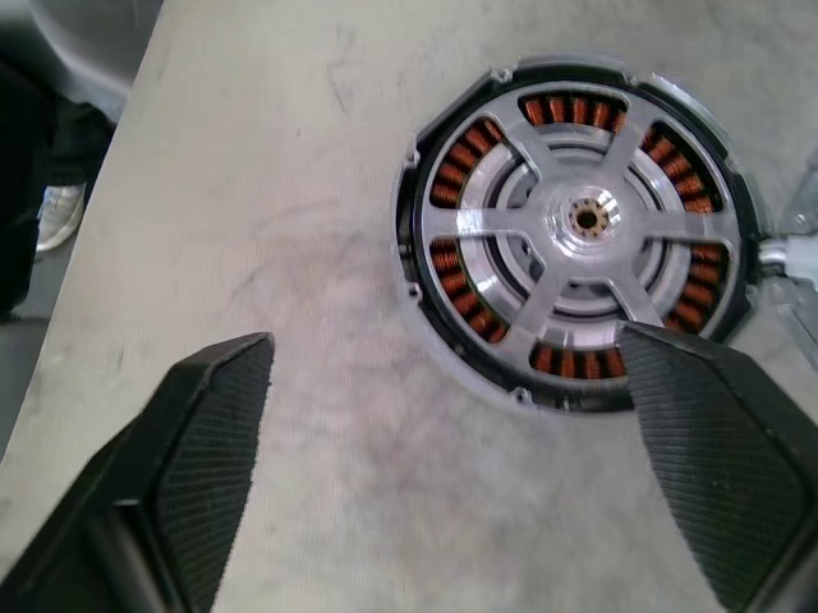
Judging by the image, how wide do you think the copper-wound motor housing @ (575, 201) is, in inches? 3.5 in
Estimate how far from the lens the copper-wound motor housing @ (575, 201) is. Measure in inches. 5.1 in
